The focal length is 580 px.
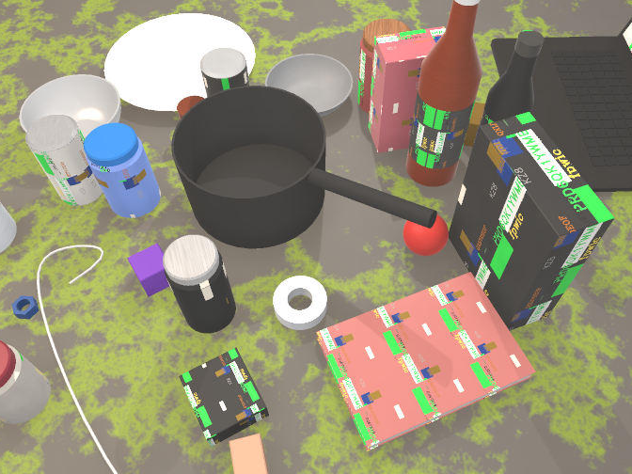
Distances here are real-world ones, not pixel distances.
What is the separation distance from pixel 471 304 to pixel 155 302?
403 mm

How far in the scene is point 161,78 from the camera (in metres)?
0.995

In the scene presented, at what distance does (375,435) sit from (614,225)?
45.8 cm

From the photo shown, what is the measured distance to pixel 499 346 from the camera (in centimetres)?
69.2

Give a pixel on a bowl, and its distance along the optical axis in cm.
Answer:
[313, 80], 98.0 cm

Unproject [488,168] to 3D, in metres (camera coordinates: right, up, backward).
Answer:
(0.190, 0.075, -0.637)

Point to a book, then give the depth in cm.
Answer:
(421, 358), 68.6 cm

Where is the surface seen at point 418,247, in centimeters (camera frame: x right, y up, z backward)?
(13.4, -1.4, -75.5)

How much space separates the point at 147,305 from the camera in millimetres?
756

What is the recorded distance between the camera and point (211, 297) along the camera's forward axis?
0.659m

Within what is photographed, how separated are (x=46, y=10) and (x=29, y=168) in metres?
0.400

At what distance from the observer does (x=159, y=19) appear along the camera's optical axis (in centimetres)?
105.5

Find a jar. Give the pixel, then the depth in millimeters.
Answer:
(0,381), 599 millimeters

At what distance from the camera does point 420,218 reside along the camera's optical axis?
2.138 feet

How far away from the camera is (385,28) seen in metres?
0.851

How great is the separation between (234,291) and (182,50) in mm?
500

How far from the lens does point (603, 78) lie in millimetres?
960

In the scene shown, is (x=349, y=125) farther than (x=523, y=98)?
Yes
